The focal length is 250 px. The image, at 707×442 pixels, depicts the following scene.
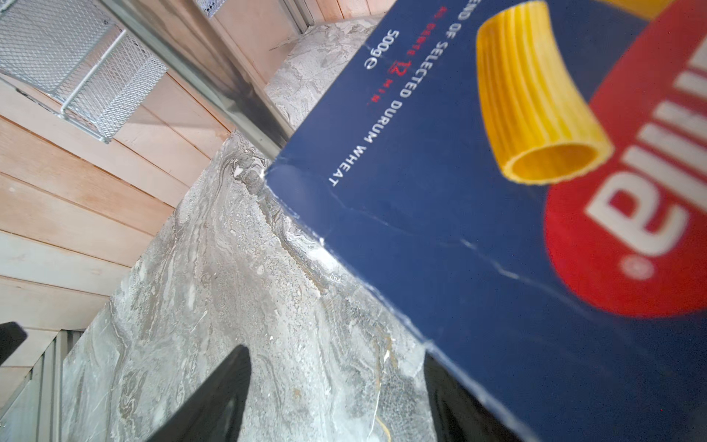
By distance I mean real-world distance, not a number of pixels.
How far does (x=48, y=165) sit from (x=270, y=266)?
39.3cm

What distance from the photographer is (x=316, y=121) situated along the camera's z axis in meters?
0.10

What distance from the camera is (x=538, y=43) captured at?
0.07 metres

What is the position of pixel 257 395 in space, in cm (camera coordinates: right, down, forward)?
(-6.8, 14.5, 21.4)

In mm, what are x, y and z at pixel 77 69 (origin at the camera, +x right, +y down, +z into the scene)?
(-355, -190, 337)

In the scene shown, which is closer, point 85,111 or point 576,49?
point 576,49

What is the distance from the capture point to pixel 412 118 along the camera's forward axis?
0.286 ft

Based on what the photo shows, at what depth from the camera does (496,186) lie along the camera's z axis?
0.06 metres

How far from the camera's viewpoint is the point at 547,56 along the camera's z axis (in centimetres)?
7.1

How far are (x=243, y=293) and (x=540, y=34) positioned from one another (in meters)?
0.29

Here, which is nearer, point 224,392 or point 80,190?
point 224,392

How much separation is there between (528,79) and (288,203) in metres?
0.08

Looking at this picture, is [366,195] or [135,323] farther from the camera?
[135,323]

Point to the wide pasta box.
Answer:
[497,229]

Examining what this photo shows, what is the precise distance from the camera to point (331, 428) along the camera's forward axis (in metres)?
0.18

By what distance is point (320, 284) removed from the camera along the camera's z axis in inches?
9.05

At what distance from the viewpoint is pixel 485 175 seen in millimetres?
67

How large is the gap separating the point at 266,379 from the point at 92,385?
30.4 centimetres
